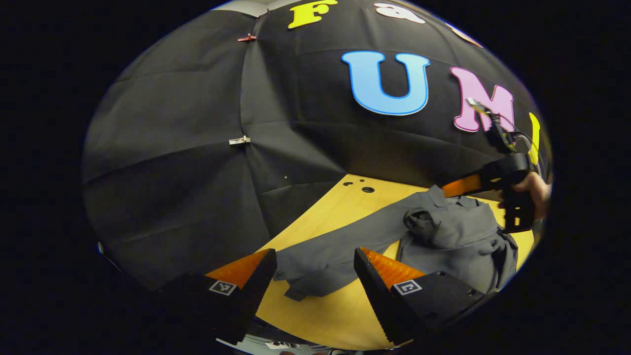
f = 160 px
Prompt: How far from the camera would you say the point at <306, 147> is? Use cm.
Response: It's roughly 71.1 centimetres from the lens.

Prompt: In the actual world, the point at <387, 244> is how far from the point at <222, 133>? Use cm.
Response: They're about 69.8 centimetres apart.

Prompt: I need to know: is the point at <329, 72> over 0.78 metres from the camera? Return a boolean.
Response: False

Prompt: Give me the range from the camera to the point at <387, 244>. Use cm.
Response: The camera is 33.4 centimetres from the point at <387, 244>.

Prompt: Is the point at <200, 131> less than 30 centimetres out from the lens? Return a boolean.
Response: False

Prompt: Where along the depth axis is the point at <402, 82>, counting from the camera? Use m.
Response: It's roughly 0.386 metres from the lens.

